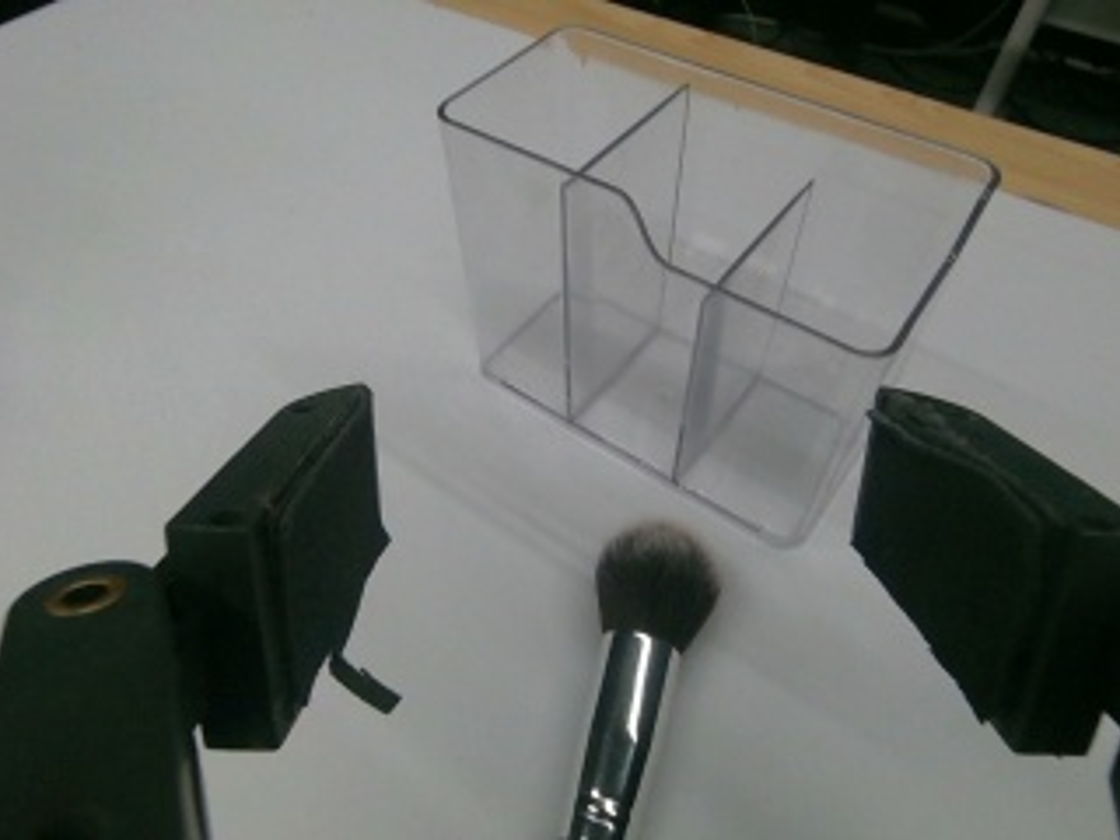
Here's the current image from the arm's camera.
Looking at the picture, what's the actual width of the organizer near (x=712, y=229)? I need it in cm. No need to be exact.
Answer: 12 centimeters
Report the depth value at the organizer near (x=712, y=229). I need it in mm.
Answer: 239 millimeters
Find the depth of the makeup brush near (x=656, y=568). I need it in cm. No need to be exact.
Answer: 20 centimeters
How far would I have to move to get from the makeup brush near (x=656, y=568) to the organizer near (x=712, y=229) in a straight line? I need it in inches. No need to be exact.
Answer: 4 inches
